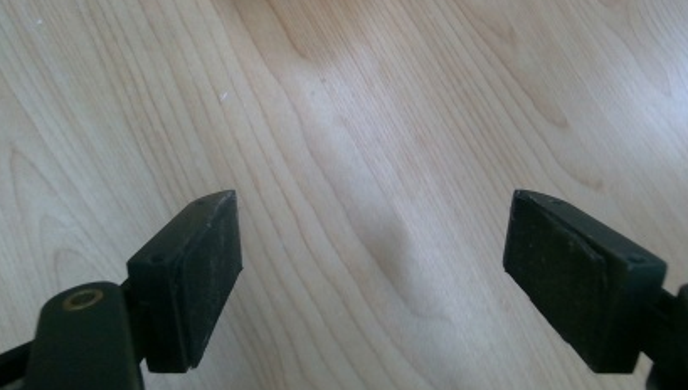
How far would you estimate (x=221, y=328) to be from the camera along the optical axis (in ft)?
0.498

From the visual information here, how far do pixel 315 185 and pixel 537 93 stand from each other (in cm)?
11.4

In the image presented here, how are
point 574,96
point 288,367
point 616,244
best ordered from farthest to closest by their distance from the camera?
1. point 574,96
2. point 288,367
3. point 616,244

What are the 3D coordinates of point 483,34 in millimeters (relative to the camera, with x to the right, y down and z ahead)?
(67, -77, 173)

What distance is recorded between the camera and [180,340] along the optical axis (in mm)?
69

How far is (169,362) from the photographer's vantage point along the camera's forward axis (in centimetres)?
6.9

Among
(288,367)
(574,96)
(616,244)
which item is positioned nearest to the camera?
(616,244)

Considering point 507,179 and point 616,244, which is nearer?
point 616,244

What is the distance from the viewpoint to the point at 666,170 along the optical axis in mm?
174

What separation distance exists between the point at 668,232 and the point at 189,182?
22.1 cm

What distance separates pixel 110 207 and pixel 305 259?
85mm

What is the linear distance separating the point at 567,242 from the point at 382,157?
9.7 centimetres

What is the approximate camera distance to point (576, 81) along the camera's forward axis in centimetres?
17.5

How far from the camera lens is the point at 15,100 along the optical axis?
0.506 feet

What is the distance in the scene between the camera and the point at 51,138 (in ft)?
0.505

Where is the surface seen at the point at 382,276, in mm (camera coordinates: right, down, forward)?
(17, 35, 159)

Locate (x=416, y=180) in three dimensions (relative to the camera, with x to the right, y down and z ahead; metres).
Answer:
(0.033, -0.006, 0.164)

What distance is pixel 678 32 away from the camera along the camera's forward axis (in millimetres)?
181

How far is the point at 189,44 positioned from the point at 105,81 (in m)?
0.039

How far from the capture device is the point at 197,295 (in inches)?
2.92

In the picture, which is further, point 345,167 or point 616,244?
point 345,167

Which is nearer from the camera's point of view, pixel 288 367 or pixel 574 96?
pixel 288 367

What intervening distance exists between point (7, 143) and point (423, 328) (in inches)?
7.58
